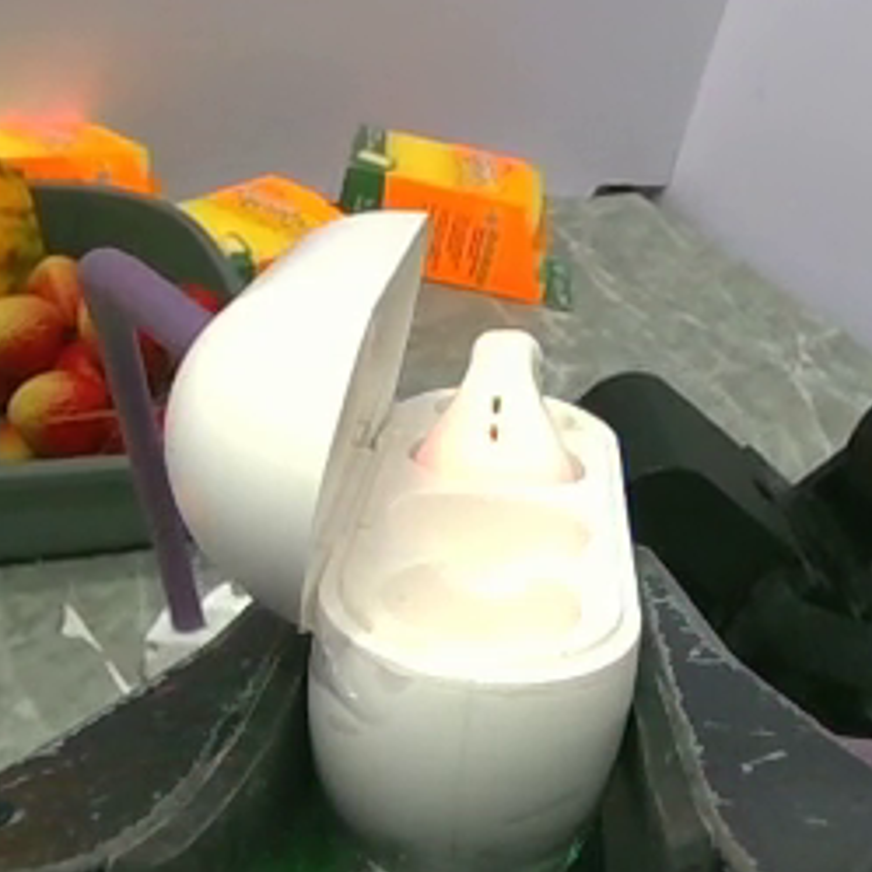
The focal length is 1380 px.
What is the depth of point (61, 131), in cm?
79.8
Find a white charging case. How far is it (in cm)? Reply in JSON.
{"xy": [457, 572], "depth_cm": 10.9}
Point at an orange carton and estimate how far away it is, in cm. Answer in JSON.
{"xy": [478, 201], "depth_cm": 86.2}
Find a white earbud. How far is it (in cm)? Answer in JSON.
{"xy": [495, 432], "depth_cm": 12.4}
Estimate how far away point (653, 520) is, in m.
0.270
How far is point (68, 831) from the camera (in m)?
0.072
